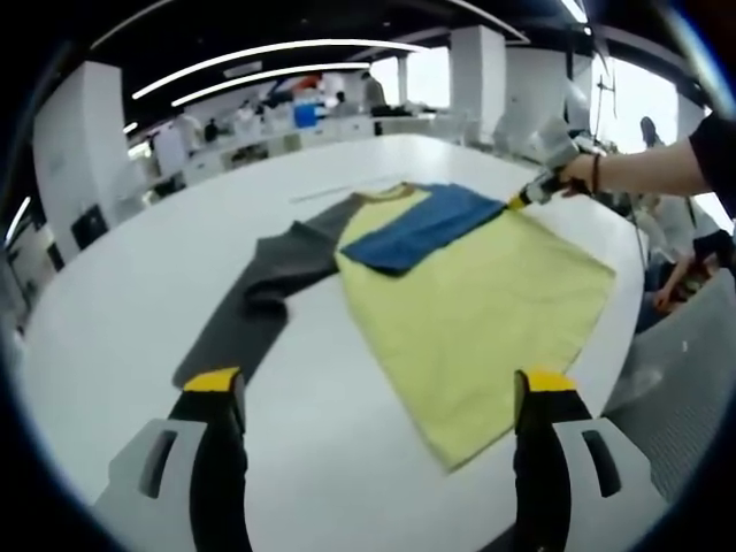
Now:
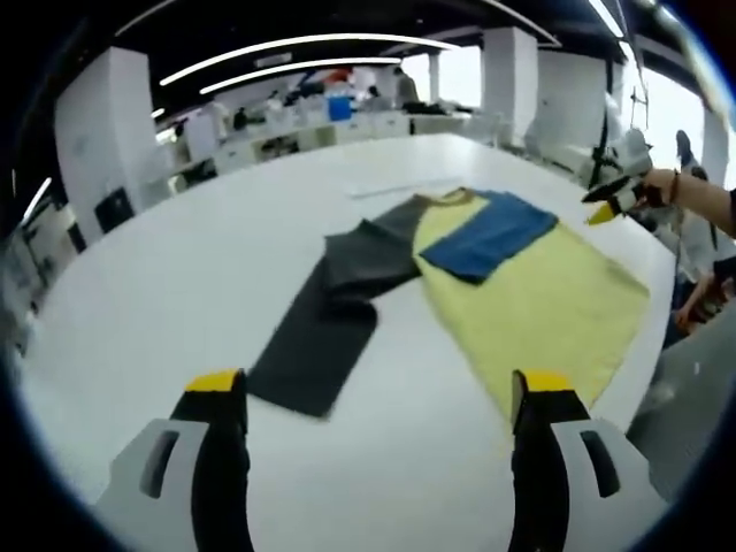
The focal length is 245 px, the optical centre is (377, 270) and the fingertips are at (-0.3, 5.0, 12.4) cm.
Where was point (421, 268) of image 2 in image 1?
[340, 264]
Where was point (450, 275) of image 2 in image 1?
[368, 269]
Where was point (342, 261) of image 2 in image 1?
[263, 262]
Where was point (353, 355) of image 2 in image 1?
[260, 354]
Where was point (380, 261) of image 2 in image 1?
[300, 260]
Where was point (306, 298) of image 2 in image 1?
[230, 299]
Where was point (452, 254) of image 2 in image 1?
[376, 248]
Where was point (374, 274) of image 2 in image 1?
[290, 272]
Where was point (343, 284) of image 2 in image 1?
[257, 284]
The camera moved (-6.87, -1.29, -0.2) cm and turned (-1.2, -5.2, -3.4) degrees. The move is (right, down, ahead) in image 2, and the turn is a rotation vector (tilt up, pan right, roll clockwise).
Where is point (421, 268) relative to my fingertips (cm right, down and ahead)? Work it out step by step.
Same point in image 1: (340, 264)
Lens distortion: small
Corrected for the turn = (340, 264) rotated by (1.2, 5.2, 3.4) degrees = (363, 257)
Disparity in x = 363 - 421 = -58 px
Pixels from centre = 363 - 377 = -14 px
Depth = (focal length * move right - pixels from centre * move ahead) / disparity = (245 * (-6.87) - (-14) * (-0.2)) / (-58) = (-1683.15 - 2.8) / (-58) = -1685.95 / (-58) = 29.1 cm
Right of the camera = (x - centre x) * depth / focal length = (421 - 377) * 29.1 / 245 = 5.2 cm
Down from the camera = (y - centre y) * depth / focal length = (268 - 270) * 29.1 / 245 = -0.2 cm
From the fingertips = (right, down, depth) - fingertips = (5.2, -0.2, 29.1) - (-0.3, 5.0, 12.4) = (5.5, -5.2, 16.7) cm
Between the fingers? no
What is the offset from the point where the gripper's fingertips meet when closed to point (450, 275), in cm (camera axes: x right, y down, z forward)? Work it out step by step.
Same point in image 1: (368, 269)
Lens distortion: small
Corrected for the turn = (368, 269) rotated by (1.2, 5.2, 3.4) degrees = (390, 264)
Disparity in x = 390 - 450 = -60 px
Pixels from centre = 390 - 377 = 13 px
Depth = (focal length * move right - pixels from centre * move ahead) / disparity = (245 * (-6.87) - 13 * (-0.2)) / (-60) = (-1683.15 - (-2.6)) / (-60) = -1680.55 / (-60) = 28.0 cm
Right of the camera ≈ 8.6 cm
Down from the camera ≈ 0.5 cm
From the fingertips = (right, down, depth) - fingertips = (8.6, 0.5, 28.0) - (-0.3, 5.0, 12.4) = (8.9, -4.5, 15.6) cm
Between the fingers? no
